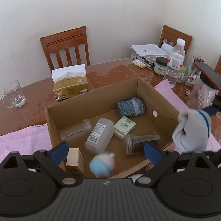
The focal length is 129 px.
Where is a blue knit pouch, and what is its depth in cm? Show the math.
Pixel: (131, 106)
Edges: (118, 111), (144, 104)
Span in the image = √((144 − 118)² + (111 − 104)²) = 27 px
True span ≈ 8.3 cm
Distance = focal length × true span / span in the image = 129 × 8.3 / 27 = 39.7 cm
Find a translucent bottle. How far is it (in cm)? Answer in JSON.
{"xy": [99, 135], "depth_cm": 29.3}
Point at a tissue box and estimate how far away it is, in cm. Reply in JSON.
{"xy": [71, 86], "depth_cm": 44.1}
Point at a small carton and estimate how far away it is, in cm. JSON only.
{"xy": [75, 160], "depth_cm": 23.7}
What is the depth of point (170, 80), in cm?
48.0
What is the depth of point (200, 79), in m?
0.342
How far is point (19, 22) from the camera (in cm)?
61.6
